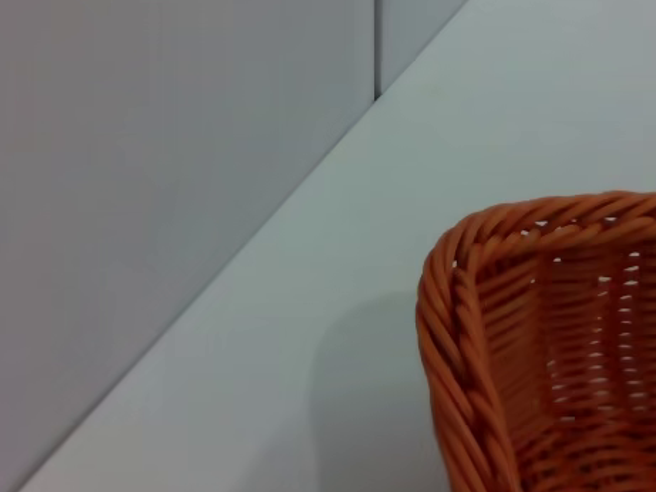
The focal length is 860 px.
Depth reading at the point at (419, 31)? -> The distance from the camera to the point at (419, 31) is 432 mm.
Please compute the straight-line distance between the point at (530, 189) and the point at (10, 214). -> The real-world distance between the point at (530, 189) and the point at (10, 214) is approximately 240 mm.
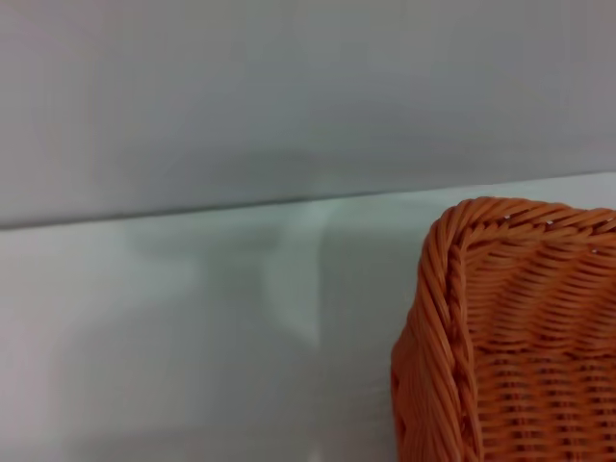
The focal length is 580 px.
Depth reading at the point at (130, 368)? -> The distance from the camera to the point at (130, 368) is 298 mm.
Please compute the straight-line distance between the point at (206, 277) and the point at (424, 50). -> The real-world distance between the point at (206, 277) and the point at (424, 50) is approximately 166 mm.
